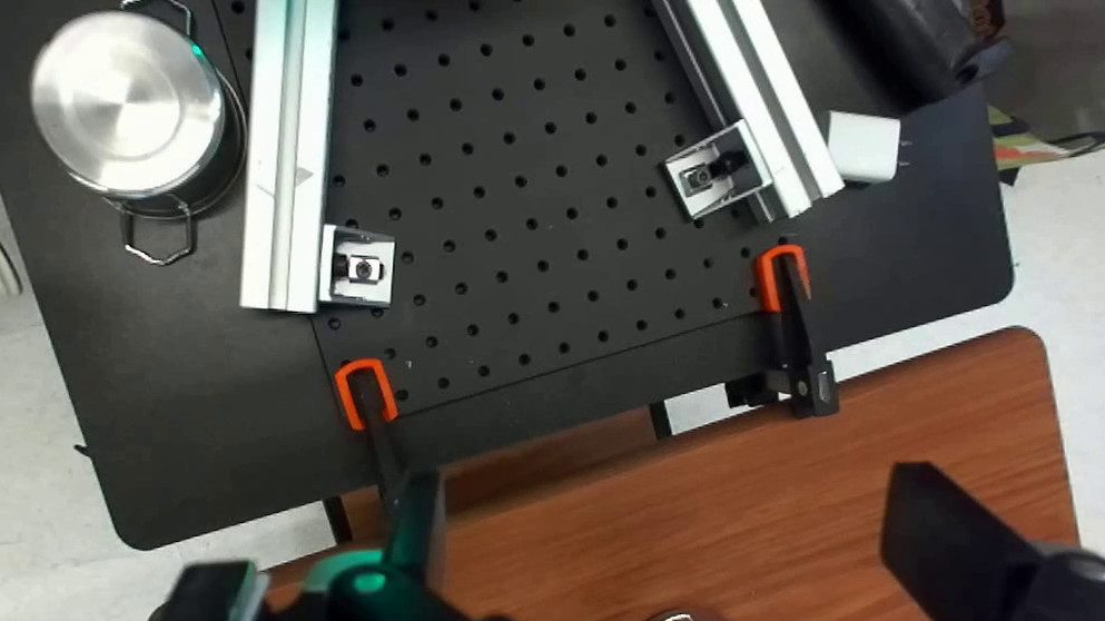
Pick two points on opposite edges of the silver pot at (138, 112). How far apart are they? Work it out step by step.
Real size ≈ 8.7 cm
Edge pixels: (68, 172), (225, 83)
Size in the image = sqrt((225 - 68)^2 + (172 - 83)^2) = 180 px
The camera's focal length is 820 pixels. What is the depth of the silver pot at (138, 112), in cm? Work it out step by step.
Distance = focal length * real size / size in the image = 820 * 8.7 / 180 = 39.6 cm
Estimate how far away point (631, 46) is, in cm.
49.4
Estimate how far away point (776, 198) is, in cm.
50.6
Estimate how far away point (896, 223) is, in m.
0.542
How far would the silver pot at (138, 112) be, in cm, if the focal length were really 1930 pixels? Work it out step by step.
Distance = focal length * real size / size in the image = 1930 * 8.7 / 180 = 93.3 cm
